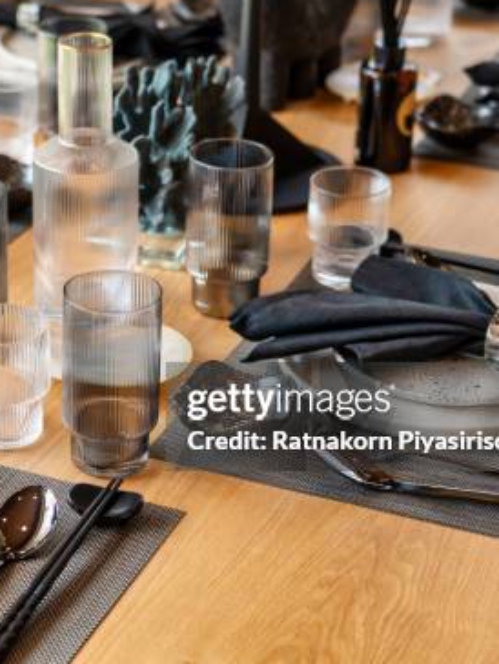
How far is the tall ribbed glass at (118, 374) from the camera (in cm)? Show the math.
Edge pixels: (113, 270), (109, 478)
True size ≈ 16.0 cm
Size in the image = sqrt((113 - 109)^2 + (478 - 270)^2) = 208 px
Focal length ≈ 1630 px
Distance = focal length * true size / size in the image = 1630 * 16.0 / 208 = 125.4 cm
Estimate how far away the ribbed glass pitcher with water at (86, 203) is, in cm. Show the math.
Edge pixels: (61, 38), (59, 376)
True size ≈ 29.5 cm
Size in the image = sqrt((61 - 59)^2 + (376 - 38)^2) = 338 px
Distance = focal length * true size / size in the image = 1630 * 29.5 / 338 = 142.3 cm
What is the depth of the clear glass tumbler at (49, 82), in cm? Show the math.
Edge pixels: (96, 17), (40, 128)
True size ≈ 14.4 cm
Size in the image = sqrt((96 - 40)^2 + (128 - 17)^2) = 124 px
Distance = focal length * true size / size in the image = 1630 * 14.4 / 124 = 189.3 cm
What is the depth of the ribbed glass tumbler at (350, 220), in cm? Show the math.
Edge pixels: (353, 165), (341, 290)
True size ≈ 12.5 cm
Size in the image = sqrt((353 - 341)^2 + (290 - 165)^2) = 126 px
Distance = focal length * true size / size in the image = 1630 * 12.5 / 126 = 161.7 cm
